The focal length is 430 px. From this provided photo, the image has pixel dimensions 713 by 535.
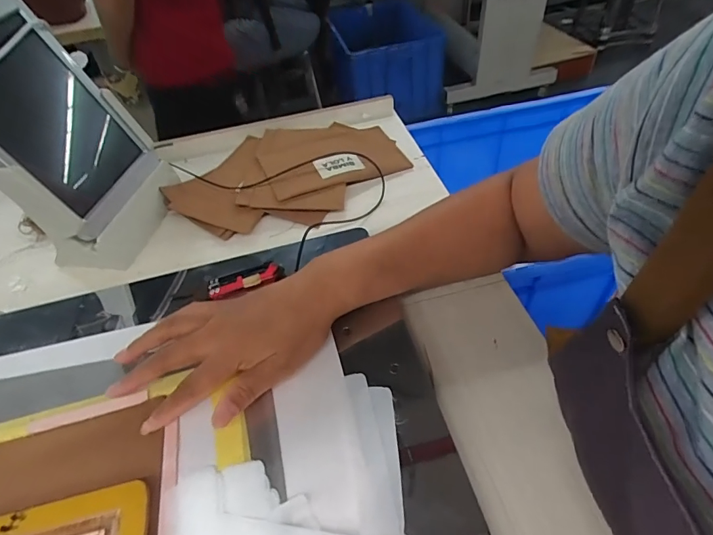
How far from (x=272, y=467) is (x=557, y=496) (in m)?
0.192

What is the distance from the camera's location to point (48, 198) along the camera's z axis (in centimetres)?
41.5

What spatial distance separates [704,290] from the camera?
18.9cm

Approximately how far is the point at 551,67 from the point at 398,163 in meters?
2.122

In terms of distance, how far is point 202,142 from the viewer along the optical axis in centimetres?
61.8

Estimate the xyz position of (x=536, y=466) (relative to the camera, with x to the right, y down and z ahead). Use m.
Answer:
(0.124, 0.138, 0.295)

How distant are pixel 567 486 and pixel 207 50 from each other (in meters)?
1.167

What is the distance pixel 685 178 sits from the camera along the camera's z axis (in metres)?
0.196

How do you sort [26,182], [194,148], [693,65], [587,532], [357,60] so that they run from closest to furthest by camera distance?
[693,65]
[587,532]
[26,182]
[194,148]
[357,60]

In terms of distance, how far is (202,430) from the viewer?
0.317 m

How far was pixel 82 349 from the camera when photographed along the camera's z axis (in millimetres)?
380

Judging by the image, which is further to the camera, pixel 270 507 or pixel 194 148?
pixel 194 148

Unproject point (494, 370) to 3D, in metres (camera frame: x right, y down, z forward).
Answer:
(0.115, 0.086, 0.354)

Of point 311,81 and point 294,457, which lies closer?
point 294,457

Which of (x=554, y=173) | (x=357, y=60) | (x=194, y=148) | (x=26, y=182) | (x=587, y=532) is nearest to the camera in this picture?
(x=587, y=532)

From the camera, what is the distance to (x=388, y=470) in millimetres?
287

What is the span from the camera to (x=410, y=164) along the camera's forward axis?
55.0 centimetres

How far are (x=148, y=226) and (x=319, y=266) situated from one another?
281mm

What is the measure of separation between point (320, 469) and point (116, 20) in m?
1.067

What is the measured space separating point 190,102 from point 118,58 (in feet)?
0.632

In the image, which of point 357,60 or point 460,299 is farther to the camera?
point 357,60

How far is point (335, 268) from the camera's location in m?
0.353

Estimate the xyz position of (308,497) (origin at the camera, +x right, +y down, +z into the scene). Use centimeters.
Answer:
(-3.1, 15.1, 28.1)
